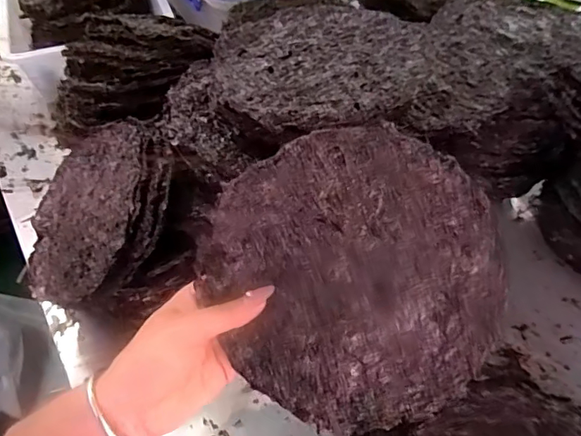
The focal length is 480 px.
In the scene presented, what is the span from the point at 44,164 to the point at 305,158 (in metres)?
0.546

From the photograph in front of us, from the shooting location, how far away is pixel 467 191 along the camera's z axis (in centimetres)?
31.7

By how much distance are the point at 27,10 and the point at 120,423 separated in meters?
0.782

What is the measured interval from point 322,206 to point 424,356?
0.119m

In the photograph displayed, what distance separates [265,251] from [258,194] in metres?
0.040

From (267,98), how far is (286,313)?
0.589 feet

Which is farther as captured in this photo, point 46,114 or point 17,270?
point 17,270

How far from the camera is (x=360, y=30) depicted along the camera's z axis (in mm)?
463

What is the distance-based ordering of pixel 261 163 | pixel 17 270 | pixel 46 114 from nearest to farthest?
pixel 261 163 → pixel 46 114 → pixel 17 270

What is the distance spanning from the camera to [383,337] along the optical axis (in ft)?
1.039

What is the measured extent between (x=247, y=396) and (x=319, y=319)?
220mm

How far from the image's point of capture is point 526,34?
0.573 metres

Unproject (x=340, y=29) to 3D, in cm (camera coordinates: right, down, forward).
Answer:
(4.8, -18.2, 47.0)

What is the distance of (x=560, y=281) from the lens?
600 mm

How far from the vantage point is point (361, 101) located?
386 mm

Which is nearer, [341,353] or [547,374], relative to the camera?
[341,353]

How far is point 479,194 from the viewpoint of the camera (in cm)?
31.4

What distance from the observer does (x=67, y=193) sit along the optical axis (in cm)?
52.6

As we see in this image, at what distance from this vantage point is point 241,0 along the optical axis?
74.6 centimetres

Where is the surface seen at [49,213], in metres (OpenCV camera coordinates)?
(-0.271, -0.005, 0.529)

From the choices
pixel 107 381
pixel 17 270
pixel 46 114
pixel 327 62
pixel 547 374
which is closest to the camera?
pixel 107 381

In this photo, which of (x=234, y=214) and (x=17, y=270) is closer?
(x=234, y=214)

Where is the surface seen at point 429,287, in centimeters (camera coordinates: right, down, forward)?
(9.0, 4.5, 31.4)
